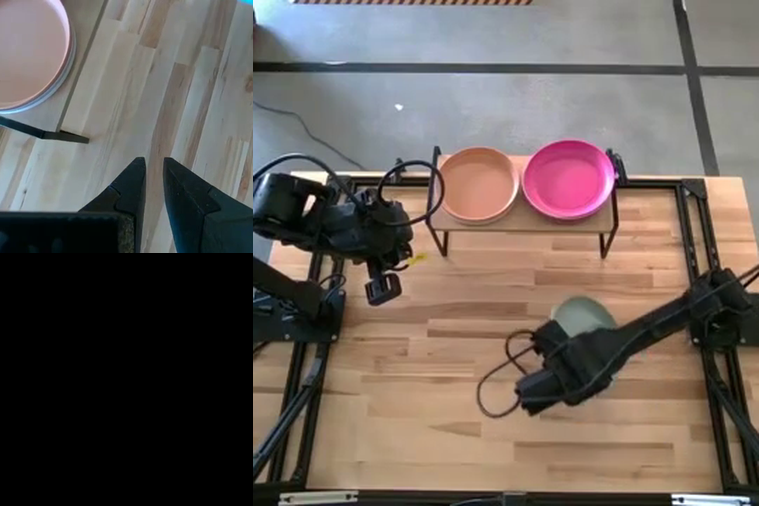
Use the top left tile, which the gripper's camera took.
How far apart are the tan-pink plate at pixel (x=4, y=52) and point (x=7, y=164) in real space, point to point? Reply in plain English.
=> Between the tan-pink plate at pixel (x=4, y=52) and point (x=7, y=164), the distance is 23.5 centimeters.
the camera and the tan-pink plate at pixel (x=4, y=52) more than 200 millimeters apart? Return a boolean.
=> true
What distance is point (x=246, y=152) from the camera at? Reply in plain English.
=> The camera sees point (x=246, y=152) at a depth of 40.8 centimeters.
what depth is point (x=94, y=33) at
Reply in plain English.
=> The depth of point (x=94, y=33) is 34.2 centimeters.
